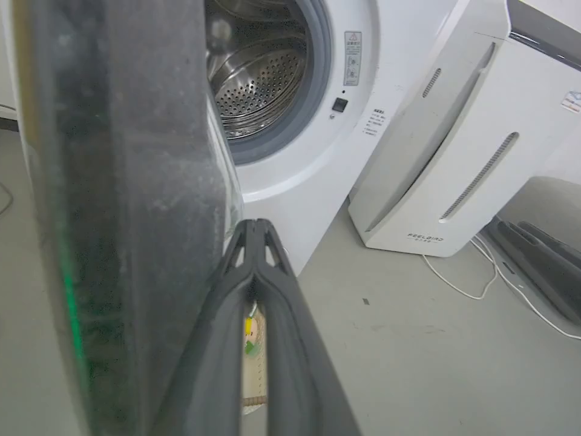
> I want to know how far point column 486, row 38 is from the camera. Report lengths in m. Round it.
Approximately 0.68 m
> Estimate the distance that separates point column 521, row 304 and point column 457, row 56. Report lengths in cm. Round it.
Approximately 90 cm
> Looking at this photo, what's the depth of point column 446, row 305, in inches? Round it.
Approximately 39 in
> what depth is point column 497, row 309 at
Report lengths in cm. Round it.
Approximately 105 cm
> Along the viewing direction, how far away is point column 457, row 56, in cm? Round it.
Approximately 76 cm
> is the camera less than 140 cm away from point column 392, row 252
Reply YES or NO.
YES
